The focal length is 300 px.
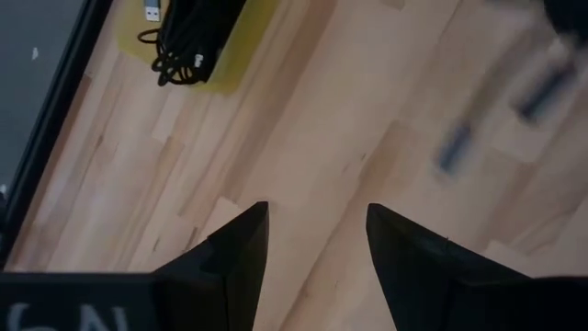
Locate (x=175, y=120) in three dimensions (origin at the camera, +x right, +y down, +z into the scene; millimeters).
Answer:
(-150, -59, 368)

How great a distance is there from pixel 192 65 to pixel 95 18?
0.679ft

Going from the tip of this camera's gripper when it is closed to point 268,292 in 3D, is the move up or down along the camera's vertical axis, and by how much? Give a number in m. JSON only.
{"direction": "down", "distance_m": 0.126}

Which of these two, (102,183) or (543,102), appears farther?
(102,183)

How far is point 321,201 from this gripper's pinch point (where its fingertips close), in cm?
22.2

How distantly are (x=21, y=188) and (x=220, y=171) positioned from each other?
0.971 ft

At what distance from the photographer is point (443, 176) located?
303mm

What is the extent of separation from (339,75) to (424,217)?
17.5 centimetres

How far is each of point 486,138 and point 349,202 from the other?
0.150m

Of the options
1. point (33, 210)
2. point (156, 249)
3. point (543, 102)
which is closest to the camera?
point (543, 102)

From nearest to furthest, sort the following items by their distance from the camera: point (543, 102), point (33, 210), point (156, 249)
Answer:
point (543, 102), point (156, 249), point (33, 210)

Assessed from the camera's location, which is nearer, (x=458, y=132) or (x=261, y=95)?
(x=458, y=132)

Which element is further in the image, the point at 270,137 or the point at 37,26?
the point at 37,26

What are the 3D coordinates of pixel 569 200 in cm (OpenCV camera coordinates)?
(25.9, 3.1, 27.9)

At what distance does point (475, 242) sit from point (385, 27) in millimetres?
240

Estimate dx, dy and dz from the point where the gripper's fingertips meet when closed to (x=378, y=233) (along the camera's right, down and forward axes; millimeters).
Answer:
(16, 2, -15)

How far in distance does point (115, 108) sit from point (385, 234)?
16.13 inches

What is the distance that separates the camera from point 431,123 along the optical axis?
0.304m

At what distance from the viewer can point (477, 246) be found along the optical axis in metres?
0.297

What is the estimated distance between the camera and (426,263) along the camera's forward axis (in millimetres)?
68

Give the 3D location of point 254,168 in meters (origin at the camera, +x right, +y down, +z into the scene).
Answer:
(-0.049, 0.000, 0.346)

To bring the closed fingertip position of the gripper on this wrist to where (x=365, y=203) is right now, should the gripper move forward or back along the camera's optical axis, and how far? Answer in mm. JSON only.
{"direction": "forward", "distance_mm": 211}

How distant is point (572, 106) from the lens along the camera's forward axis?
27.7cm

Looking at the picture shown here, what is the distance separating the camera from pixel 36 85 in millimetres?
400

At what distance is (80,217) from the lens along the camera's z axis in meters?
0.403

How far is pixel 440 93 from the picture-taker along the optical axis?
11.86 inches

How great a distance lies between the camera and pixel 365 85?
12.49 inches
